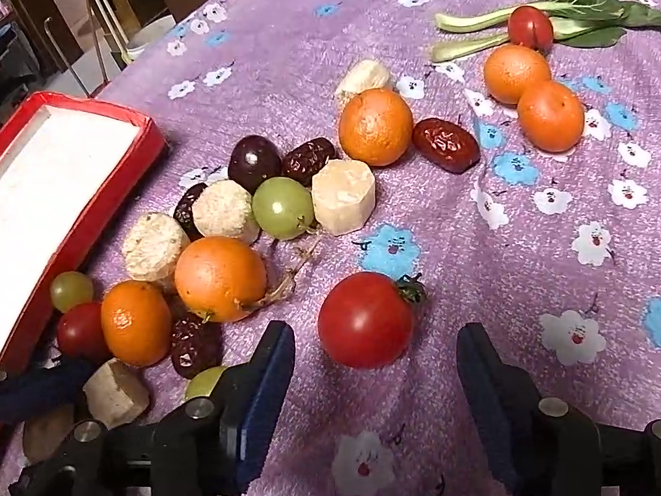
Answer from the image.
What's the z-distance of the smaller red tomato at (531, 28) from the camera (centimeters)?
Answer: Maybe 21.1 cm.
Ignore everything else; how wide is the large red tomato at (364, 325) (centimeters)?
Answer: About 3.1 cm, judging by the image.
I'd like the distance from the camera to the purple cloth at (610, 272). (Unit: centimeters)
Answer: About 14.0 cm.
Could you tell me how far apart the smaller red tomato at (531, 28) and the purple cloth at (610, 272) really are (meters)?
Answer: I'd say 0.157 m.
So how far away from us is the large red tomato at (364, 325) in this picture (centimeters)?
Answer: The camera is 12.3 cm from the large red tomato at (364, 325).
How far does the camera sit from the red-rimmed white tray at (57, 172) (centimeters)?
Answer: I'd say 23.2 cm.
